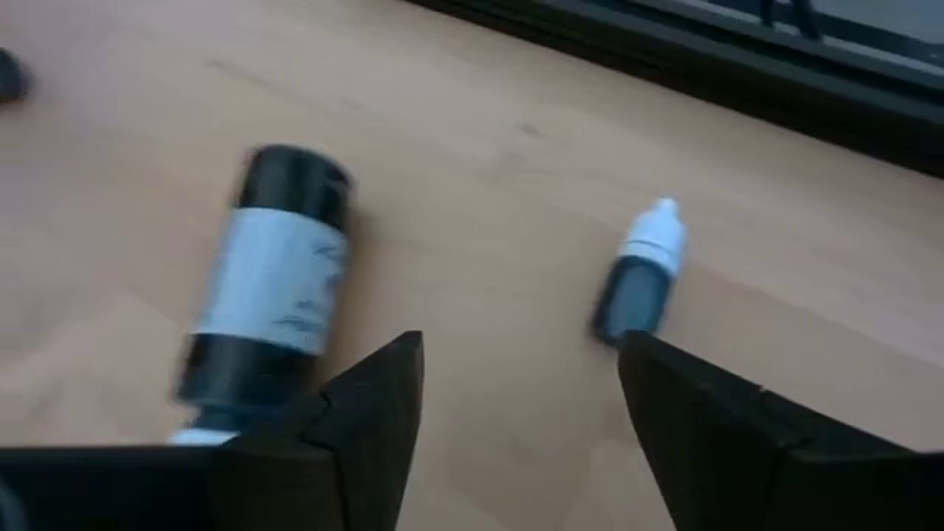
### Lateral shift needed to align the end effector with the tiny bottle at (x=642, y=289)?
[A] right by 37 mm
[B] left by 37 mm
[A] right by 37 mm

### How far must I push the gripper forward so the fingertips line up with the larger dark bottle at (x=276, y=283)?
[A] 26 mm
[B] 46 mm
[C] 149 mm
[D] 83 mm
[A] 26 mm

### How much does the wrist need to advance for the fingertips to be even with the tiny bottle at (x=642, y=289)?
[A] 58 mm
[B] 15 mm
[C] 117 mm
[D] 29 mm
[D] 29 mm

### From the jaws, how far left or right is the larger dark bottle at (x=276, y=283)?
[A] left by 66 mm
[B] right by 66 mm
[A] left by 66 mm

